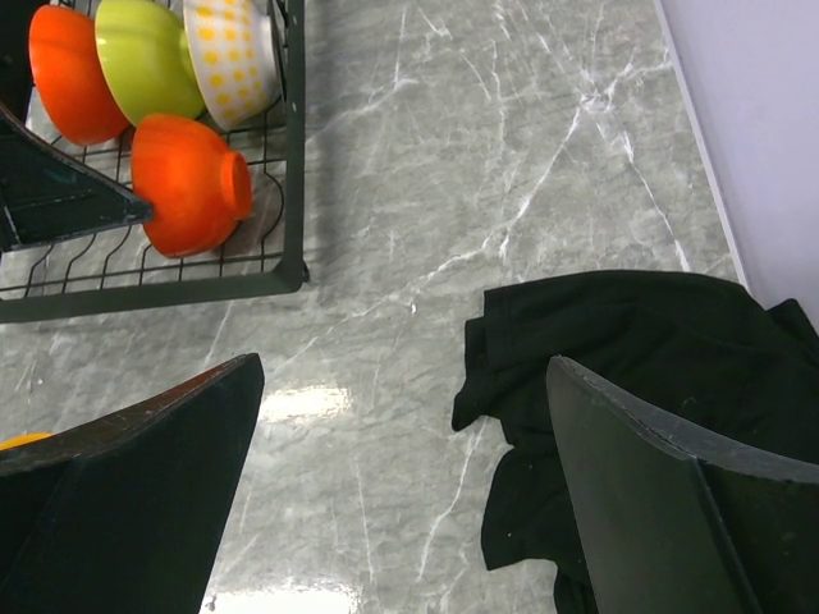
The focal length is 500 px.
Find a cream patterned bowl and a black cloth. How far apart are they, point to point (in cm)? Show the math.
Cream patterned bowl: at (230, 51), depth ≈ 38.5 cm
Black cloth: at (640, 384), depth ≈ 36.1 cm
Gap in the image plane ≈ 39.6 cm
Depth gap = 38.5 - 36.1 = 2.4 cm
Distance = √(gap in the image plane² + depth gap²) = √(39.6² + 2.4²) = 39.7 cm
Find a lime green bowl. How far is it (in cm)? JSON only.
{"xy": [151, 58], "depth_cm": 39.7}
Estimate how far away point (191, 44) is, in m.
0.373
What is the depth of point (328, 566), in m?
0.366
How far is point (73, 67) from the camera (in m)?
0.399
